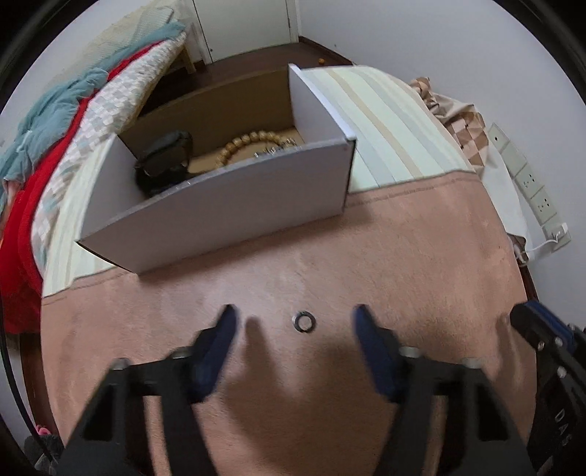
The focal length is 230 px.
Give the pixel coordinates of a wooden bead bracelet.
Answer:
(249, 140)

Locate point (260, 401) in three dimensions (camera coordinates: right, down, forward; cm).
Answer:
(-2.2, 9.7, 11.7)

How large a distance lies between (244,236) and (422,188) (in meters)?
0.154

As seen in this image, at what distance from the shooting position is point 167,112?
15.0cm

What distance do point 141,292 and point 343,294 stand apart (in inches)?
6.25

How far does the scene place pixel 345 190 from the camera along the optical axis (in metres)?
0.138

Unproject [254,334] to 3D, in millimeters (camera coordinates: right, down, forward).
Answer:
(-26, 55, 135)

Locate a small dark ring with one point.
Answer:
(296, 322)

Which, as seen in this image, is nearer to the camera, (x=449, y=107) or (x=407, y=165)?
(x=407, y=165)

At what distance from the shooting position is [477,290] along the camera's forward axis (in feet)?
0.427

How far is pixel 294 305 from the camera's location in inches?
5.55

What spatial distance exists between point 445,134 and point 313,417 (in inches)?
12.13

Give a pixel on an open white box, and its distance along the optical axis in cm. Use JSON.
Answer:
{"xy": [219, 205], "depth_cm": 11.7}

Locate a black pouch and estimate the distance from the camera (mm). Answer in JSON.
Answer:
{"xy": [164, 160], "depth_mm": 154}

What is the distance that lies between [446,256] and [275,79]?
20.5cm

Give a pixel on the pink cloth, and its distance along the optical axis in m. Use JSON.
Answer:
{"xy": [421, 256], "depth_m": 0.146}

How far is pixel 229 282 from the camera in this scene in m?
0.150

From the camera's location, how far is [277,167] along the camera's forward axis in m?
0.104

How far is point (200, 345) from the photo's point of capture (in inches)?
3.05

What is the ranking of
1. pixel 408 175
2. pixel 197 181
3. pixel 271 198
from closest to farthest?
pixel 197 181
pixel 271 198
pixel 408 175

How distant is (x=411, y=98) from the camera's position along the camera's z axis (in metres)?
0.223

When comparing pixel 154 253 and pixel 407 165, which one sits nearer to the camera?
pixel 154 253
